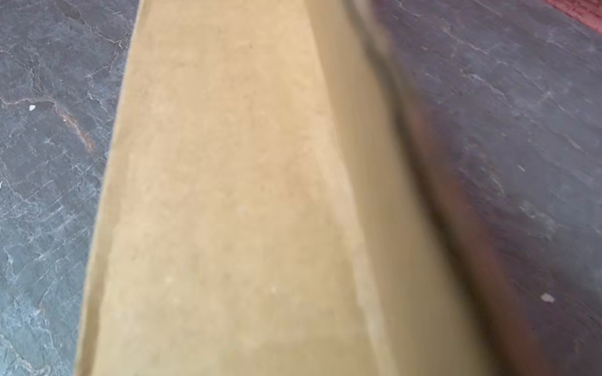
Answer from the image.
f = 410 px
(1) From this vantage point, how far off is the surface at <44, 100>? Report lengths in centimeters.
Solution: The depth of the surface at <44, 100> is 34.0 cm.
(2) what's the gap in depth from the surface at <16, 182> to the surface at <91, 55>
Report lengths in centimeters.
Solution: Along the viewing axis, the surface at <91, 55> lies beyond the surface at <16, 182> by 8.1 cm.
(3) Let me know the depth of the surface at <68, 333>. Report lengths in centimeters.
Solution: The surface at <68, 333> is at a depth of 25.2 cm.
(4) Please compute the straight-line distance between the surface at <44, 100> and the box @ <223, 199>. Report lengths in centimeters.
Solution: As the crow flies, the surface at <44, 100> to the box @ <223, 199> is 35.2 cm.
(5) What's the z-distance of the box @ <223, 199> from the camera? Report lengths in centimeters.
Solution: From where the picture was taken, the box @ <223, 199> is about 8.0 cm away.
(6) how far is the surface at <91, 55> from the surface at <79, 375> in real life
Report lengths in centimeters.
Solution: A string stretched from the surface at <79, 375> to the surface at <91, 55> would measure 39.5 cm.
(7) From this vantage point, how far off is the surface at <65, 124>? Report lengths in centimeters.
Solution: The surface at <65, 124> has a depth from the camera of 32.9 cm.
